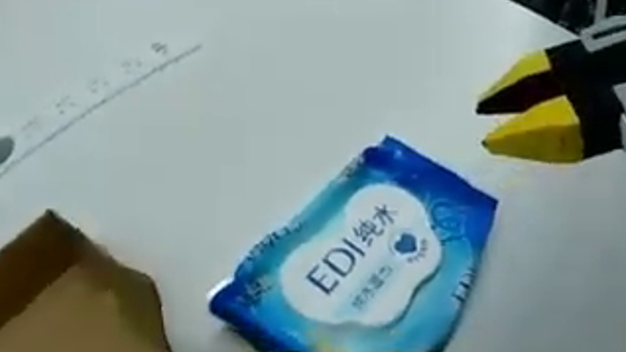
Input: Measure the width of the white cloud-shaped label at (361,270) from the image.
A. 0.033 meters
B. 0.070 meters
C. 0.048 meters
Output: B
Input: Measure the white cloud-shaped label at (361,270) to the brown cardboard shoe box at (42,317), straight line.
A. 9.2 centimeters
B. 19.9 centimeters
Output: B
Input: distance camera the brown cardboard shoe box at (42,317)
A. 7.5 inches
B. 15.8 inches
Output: A
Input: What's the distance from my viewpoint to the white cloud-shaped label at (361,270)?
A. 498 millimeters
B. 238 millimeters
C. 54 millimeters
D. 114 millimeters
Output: B
